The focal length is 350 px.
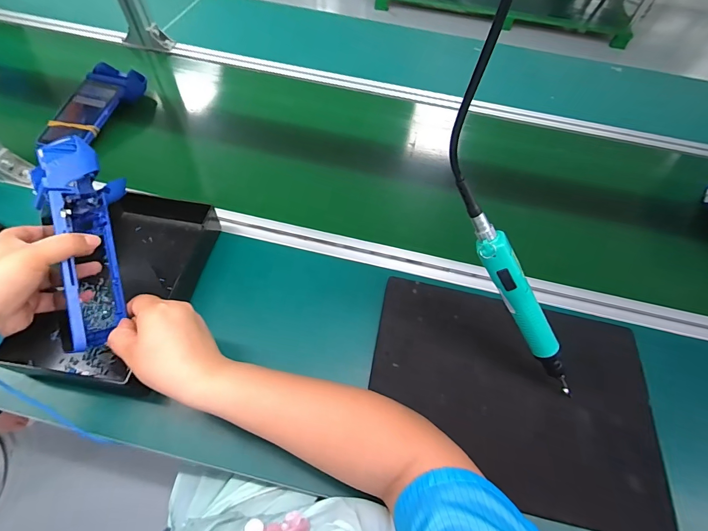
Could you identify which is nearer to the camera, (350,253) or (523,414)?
(523,414)

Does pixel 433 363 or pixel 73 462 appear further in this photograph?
pixel 73 462

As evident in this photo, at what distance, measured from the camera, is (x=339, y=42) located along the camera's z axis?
0.984 meters

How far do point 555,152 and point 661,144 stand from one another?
0.624 ft

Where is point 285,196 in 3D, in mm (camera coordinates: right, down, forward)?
(-175, -179, 914)

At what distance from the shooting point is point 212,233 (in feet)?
1.703

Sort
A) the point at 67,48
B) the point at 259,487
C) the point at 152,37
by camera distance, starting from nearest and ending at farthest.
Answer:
the point at 259,487
the point at 152,37
the point at 67,48

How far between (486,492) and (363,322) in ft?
0.794

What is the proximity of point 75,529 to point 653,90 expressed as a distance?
75.47 inches

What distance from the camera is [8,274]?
311 mm

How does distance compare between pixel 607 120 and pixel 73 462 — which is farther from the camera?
pixel 73 462

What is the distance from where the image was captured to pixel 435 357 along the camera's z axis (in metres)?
0.459

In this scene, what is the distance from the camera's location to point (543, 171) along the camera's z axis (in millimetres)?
853

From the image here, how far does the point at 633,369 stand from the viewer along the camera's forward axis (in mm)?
442

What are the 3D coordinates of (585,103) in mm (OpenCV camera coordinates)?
(619, -435, 928)

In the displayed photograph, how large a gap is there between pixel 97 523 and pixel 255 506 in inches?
40.47

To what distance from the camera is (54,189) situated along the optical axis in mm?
355

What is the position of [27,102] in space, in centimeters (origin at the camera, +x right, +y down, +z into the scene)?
(-76.1, -38.2, 83.0)

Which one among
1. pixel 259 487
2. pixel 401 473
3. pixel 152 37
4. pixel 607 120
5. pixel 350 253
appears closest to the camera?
pixel 401 473

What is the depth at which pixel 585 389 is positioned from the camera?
1.602 feet

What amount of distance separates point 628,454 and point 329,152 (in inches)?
29.19

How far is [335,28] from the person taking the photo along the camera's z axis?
38.38 inches

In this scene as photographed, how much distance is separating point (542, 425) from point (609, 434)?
80 millimetres
